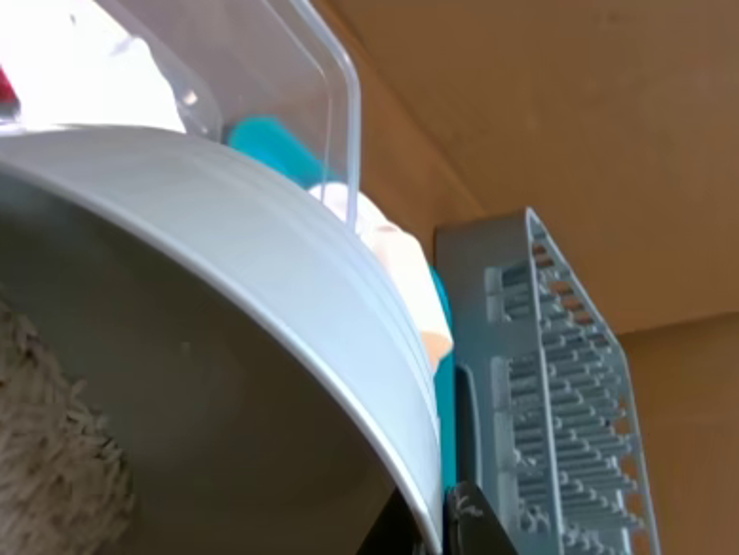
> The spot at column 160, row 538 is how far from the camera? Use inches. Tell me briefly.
Roughly 5.6 in from the viewpoint.
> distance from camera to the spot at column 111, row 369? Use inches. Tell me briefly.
About 5.5 in.
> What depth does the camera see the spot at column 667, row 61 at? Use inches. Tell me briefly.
Its depth is about 23.6 in.
